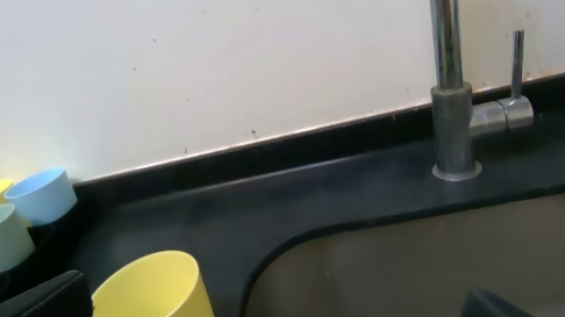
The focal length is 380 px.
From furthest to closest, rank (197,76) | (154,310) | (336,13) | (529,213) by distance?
(197,76), (336,13), (529,213), (154,310)

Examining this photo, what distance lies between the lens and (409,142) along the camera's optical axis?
1.614ft

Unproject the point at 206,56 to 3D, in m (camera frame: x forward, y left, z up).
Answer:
(0.468, 0.094, 0.125)

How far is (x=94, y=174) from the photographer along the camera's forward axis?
55.0cm

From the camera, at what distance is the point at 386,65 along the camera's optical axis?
46.4 cm

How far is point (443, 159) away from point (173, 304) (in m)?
0.304

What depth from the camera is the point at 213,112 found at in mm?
498

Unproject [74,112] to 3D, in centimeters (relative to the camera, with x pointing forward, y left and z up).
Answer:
(50.9, 28.1, 6.3)

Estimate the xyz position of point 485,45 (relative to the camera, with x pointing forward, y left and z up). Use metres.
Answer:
(0.465, -0.245, 0.136)

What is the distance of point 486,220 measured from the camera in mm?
373

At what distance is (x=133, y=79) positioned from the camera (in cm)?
48.5

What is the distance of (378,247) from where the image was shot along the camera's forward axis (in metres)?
0.390

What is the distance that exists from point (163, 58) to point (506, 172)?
41.2 centimetres

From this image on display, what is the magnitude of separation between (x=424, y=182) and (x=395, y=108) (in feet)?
0.375

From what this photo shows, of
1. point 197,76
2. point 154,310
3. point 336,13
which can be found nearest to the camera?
point 154,310

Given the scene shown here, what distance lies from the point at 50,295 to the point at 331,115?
437 mm

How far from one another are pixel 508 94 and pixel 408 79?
0.121 m

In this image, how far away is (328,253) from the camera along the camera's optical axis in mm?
392

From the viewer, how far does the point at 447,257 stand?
0.390 meters

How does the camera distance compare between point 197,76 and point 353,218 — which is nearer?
point 353,218

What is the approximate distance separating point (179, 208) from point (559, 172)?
43.2cm

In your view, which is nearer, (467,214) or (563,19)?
(467,214)

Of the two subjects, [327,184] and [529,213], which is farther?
[327,184]
